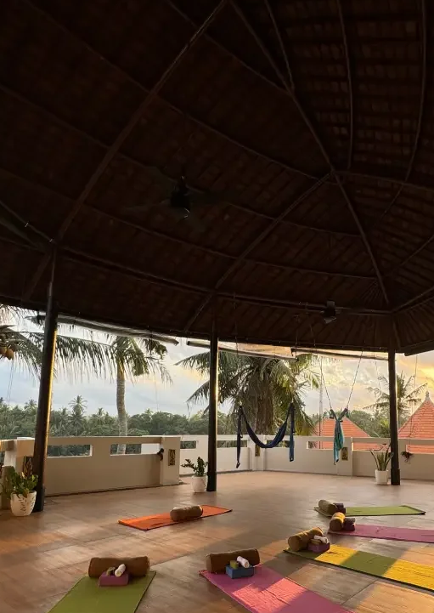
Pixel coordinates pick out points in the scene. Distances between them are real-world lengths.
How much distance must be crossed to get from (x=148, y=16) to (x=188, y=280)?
4.95 meters

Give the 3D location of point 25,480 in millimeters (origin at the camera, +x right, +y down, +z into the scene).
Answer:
(-3112, 2853, 6435)

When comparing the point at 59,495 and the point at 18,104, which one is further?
the point at 59,495

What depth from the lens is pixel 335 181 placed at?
299 inches

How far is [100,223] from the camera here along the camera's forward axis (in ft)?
26.2

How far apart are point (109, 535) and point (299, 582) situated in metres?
2.73

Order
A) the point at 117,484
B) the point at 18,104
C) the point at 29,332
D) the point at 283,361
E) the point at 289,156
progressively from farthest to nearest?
1. the point at 283,361
2. the point at 29,332
3. the point at 117,484
4. the point at 289,156
5. the point at 18,104

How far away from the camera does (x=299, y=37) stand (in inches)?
215

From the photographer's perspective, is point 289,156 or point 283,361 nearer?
point 289,156

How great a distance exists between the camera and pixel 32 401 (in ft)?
76.2

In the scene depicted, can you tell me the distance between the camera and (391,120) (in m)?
5.92

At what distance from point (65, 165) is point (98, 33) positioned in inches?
76.6

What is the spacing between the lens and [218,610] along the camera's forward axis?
9.31 feet

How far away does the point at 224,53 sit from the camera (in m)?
5.99

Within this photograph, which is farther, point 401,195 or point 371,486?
point 371,486

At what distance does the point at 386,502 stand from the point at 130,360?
1088 cm

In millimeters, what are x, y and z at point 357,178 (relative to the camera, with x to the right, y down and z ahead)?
(2417, -2079, 7488)

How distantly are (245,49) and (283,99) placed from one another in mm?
860

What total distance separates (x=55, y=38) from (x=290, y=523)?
6.96 metres

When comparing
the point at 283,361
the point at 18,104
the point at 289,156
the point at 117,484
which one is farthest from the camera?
the point at 283,361

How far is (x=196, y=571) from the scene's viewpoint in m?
3.70

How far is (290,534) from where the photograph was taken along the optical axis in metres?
5.10

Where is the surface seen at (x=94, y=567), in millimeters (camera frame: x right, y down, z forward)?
(-1128, 2405, 3497)
